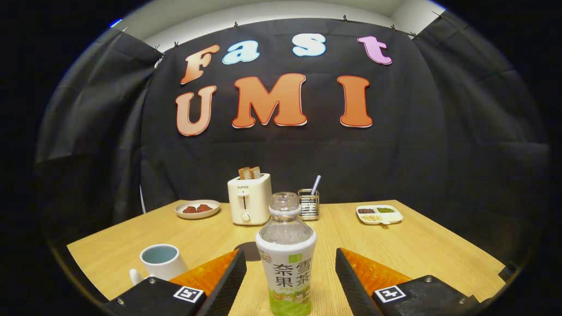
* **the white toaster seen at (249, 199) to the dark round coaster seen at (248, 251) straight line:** 199 millimeters
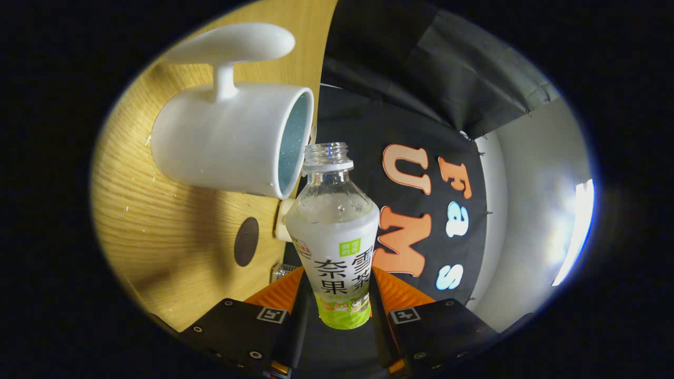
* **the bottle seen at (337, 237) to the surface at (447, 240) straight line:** 1043 millimeters
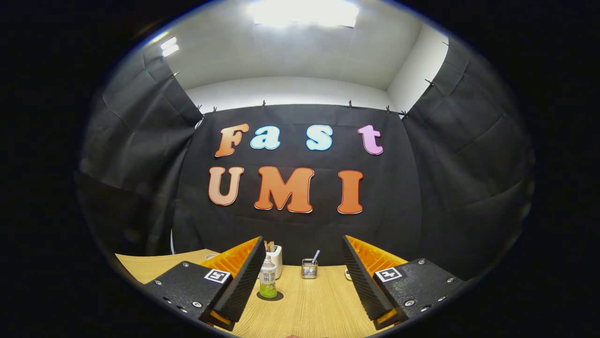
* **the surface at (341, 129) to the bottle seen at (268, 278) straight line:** 1148 millimeters
